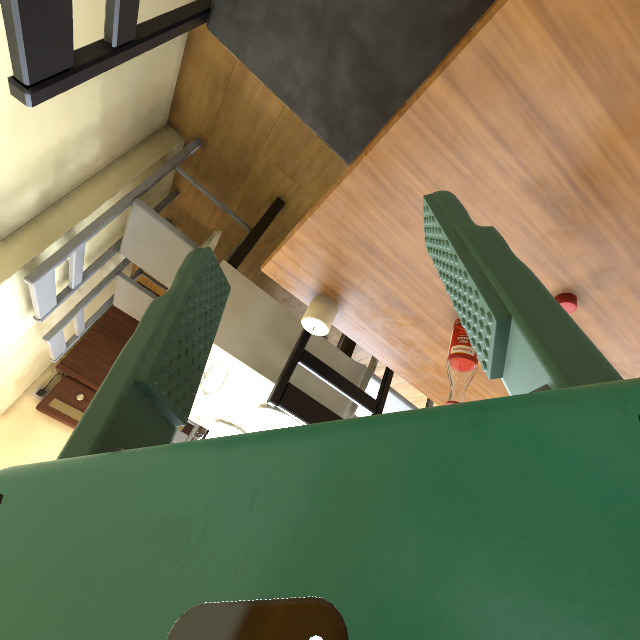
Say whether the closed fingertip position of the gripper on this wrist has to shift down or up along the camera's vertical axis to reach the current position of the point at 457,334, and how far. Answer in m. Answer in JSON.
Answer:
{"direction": "down", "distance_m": 0.057}

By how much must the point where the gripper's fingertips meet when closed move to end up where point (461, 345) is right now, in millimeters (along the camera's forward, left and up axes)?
(404, -227, -73)

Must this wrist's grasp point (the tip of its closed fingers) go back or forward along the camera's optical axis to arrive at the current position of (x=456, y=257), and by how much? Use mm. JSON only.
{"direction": "back", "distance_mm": 47}

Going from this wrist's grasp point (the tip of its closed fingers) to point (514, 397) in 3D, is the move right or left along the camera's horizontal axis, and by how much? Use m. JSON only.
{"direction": "right", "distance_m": 0.028}

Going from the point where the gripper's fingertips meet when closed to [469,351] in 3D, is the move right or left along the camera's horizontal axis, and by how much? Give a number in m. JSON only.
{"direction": "right", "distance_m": 0.236}

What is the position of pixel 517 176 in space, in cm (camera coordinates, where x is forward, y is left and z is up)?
(39.3, -22.7, 16.5)

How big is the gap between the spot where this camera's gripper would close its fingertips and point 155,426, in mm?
90

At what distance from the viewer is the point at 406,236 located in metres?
0.511

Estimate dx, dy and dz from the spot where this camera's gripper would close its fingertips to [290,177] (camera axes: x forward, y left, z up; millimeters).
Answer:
(1261, 120, 552)

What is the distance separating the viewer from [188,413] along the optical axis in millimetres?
102

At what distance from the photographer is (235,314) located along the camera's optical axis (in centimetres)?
112.4

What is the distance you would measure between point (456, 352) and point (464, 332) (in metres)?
0.041

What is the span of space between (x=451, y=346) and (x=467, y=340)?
0.087ft

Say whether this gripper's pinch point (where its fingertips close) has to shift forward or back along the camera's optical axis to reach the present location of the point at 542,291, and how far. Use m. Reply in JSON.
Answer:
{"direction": "back", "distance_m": 0.067}

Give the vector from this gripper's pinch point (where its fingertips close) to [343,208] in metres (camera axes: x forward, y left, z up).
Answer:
(0.371, -0.036, 0.135)

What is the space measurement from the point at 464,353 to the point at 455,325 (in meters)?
0.067

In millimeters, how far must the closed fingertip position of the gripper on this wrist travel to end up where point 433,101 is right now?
326

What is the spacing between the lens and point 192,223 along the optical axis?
185.6 centimetres

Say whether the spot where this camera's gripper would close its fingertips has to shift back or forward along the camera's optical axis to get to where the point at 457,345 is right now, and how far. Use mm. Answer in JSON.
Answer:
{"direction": "forward", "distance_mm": 408}

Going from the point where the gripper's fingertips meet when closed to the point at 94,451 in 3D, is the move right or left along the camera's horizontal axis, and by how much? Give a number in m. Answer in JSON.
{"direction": "left", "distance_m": 0.047}
